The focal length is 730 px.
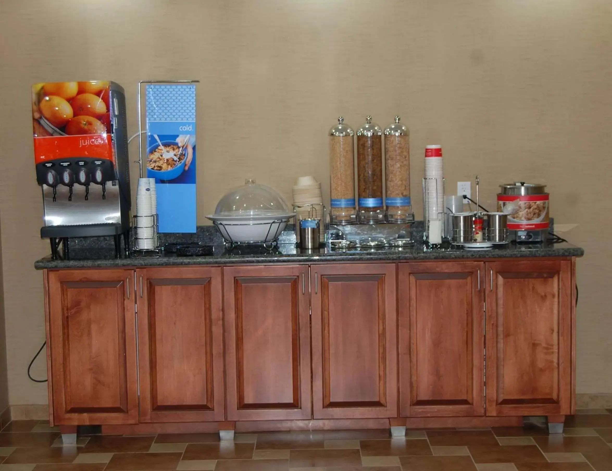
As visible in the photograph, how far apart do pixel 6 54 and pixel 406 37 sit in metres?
2.09

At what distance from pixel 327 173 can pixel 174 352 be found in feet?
4.02

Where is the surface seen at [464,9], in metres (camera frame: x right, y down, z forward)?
(0.82, -1.17, 3.78)

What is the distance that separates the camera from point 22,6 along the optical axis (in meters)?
3.79

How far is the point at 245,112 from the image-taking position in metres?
3.85

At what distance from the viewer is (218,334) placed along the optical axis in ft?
11.2

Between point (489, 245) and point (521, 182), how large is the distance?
0.49 meters

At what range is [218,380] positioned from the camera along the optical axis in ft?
11.3

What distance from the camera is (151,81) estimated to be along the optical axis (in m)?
3.83

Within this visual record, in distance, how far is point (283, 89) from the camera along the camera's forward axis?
3832 millimetres

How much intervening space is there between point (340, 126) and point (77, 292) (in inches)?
59.4

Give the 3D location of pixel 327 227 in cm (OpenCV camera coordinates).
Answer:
(11, -4, 385)

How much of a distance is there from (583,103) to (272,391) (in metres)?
2.17

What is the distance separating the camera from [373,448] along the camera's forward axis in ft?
11.1

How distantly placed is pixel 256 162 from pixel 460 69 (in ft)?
3.84

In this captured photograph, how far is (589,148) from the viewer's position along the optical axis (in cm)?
383

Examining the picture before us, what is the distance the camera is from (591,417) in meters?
3.77

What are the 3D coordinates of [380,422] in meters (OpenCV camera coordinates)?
(0.36, 0.91, 3.57)
